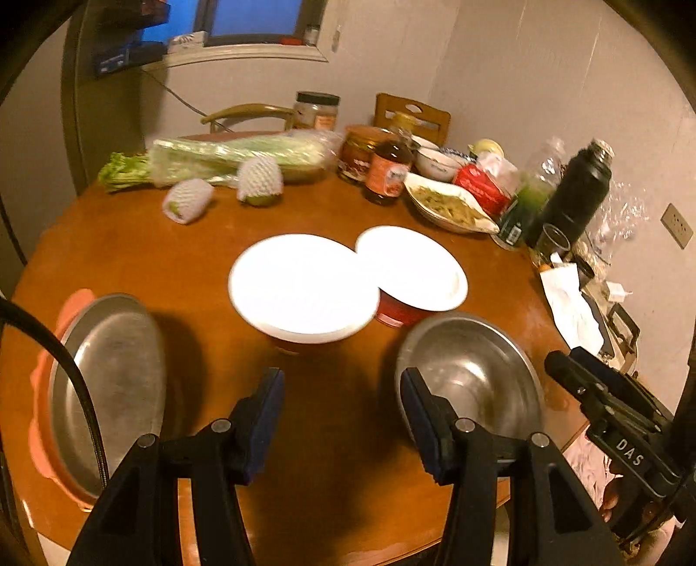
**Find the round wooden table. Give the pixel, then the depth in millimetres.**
182,257, 252 mm

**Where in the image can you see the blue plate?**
No blue plate in this image

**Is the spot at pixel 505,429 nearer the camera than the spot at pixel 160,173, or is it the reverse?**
The spot at pixel 505,429

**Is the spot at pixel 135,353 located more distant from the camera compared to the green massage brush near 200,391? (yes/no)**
No green massage brush in view

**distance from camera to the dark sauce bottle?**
Around 357 mm

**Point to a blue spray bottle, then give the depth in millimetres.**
No blue spray bottle in view

